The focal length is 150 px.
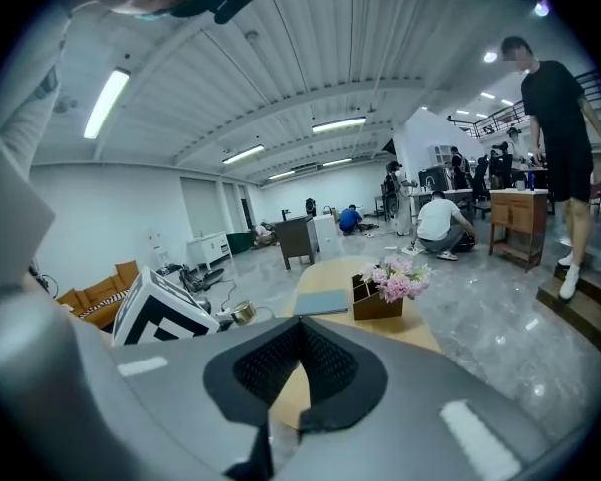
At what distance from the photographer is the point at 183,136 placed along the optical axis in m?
2.080

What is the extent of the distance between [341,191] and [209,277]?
4497 millimetres

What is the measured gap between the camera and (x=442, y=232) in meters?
1.292

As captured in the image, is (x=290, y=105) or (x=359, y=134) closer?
(x=290, y=105)

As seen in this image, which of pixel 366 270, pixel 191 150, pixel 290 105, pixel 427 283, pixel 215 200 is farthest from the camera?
pixel 215 200

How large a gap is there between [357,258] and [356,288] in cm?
49.3

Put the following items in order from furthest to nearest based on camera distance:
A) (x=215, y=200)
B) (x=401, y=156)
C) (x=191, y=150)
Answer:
(x=215, y=200) → (x=401, y=156) → (x=191, y=150)

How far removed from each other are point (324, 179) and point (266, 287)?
4.208 m

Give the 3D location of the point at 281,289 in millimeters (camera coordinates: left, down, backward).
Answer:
(222, 572, -1706)

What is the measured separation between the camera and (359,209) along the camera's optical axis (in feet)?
16.043

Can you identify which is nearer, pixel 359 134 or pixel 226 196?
pixel 359 134

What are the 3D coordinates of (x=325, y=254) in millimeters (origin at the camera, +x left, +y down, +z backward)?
(-437, 244, -2608)

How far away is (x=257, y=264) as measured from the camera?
2.876 metres

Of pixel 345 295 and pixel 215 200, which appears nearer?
pixel 345 295

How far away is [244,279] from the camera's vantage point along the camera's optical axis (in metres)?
2.210

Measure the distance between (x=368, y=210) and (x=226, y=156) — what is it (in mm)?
4671

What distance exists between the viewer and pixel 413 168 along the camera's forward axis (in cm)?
296.1

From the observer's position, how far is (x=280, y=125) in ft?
9.160

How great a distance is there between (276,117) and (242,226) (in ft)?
11.662

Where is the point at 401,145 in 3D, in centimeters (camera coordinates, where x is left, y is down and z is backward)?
(-245.0, -233.0, -293.4)

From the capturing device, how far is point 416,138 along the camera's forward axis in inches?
111.19

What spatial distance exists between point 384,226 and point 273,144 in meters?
3.612

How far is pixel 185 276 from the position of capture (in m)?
1.947
